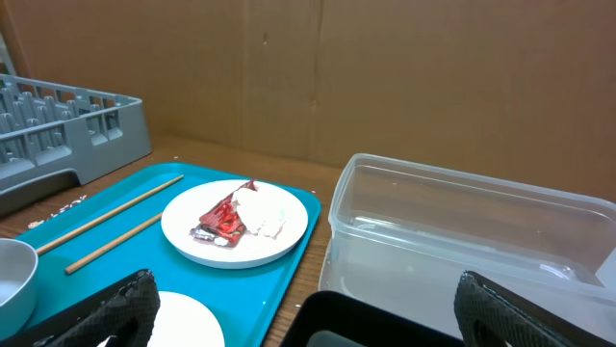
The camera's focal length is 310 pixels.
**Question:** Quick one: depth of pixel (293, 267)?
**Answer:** Approximately 13.6 inches.

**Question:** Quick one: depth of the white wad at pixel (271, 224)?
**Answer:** Approximately 16.4 inches.

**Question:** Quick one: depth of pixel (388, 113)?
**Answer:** Approximately 22.3 inches.

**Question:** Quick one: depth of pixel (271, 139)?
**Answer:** Approximately 25.7 inches.

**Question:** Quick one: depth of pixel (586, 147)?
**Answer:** Approximately 19.6 inches.

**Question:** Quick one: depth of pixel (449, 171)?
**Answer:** Approximately 15.8 inches.

